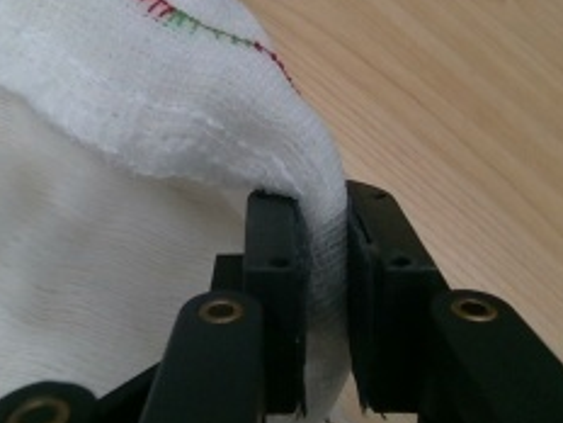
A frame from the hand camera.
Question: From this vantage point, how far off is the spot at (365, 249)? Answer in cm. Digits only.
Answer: 8.4

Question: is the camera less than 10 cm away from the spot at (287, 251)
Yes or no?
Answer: Yes.

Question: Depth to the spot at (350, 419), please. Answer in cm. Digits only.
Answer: 13.8

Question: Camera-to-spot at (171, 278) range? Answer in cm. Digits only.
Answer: 13.5

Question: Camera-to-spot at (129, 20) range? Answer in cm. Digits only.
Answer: 12.7

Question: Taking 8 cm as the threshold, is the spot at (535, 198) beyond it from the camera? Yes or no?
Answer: Yes.

